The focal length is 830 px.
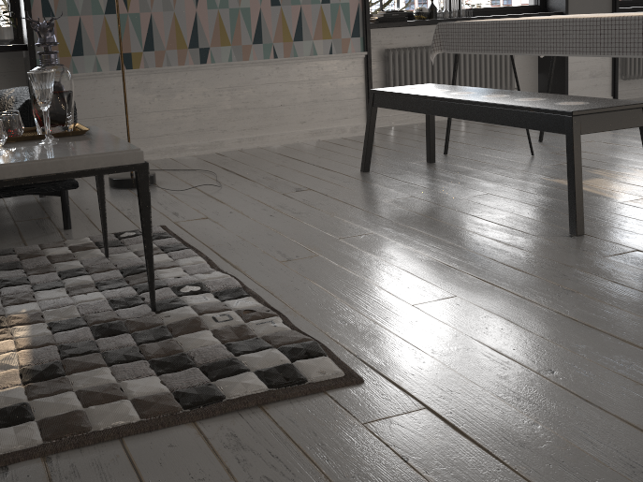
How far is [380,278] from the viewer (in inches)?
108

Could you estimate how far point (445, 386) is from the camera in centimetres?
195

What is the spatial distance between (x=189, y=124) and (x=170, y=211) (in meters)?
1.69

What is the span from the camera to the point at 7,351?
7.15ft

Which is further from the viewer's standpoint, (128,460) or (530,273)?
(530,273)

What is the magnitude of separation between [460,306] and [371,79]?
367cm

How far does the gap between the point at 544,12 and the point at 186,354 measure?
213 inches

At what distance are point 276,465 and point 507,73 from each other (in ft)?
18.1

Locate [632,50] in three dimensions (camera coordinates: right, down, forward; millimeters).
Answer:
(1310, -807, 3507)

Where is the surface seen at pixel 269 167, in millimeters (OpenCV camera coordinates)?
(-309, -436, 4854)

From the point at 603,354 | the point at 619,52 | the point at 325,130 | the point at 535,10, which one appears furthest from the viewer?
the point at 535,10

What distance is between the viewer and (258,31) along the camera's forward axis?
17.9ft

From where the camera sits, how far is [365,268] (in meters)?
2.86

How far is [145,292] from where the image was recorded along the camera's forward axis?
2.63 m

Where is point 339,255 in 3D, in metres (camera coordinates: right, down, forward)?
(0.06, 0.05, 3.01)

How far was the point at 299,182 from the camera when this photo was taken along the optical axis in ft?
14.2

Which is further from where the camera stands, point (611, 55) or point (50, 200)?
point (50, 200)

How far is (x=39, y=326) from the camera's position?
93.5 inches

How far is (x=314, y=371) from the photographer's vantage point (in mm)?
2006

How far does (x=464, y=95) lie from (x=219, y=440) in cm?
249

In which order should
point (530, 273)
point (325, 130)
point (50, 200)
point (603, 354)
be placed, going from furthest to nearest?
point (325, 130)
point (50, 200)
point (530, 273)
point (603, 354)

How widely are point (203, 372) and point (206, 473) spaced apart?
0.43m

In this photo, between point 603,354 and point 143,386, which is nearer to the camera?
point 143,386
